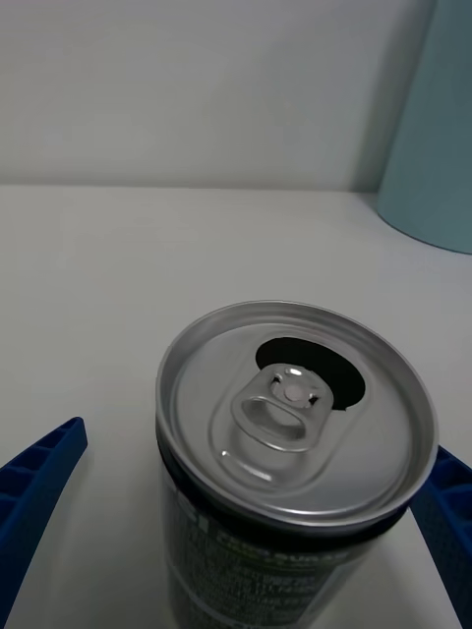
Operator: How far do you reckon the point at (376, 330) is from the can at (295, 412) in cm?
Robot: 19.5 cm
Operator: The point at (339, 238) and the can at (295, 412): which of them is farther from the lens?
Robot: the point at (339, 238)
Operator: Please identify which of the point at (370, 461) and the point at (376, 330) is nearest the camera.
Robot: the point at (370, 461)
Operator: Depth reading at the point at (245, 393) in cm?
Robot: 7.5 cm
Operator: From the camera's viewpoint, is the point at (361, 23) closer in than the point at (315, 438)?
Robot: no
